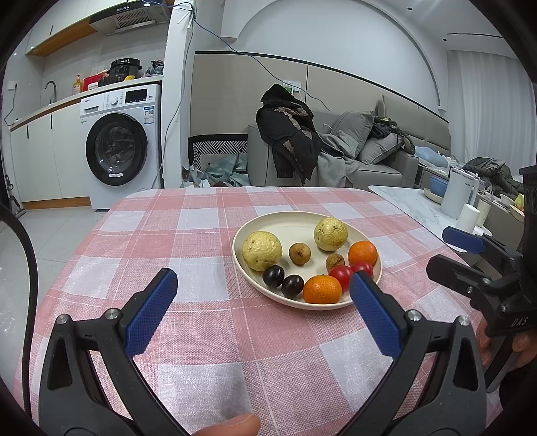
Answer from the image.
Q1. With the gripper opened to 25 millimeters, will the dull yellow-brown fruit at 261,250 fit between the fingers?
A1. No.

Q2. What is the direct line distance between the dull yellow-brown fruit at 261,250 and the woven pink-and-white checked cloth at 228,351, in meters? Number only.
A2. 0.112

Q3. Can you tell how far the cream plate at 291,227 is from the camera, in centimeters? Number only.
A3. 33.6

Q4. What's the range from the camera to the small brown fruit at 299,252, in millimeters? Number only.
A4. 249

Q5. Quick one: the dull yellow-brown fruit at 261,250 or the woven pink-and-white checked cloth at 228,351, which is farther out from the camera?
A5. dull yellow-brown fruit

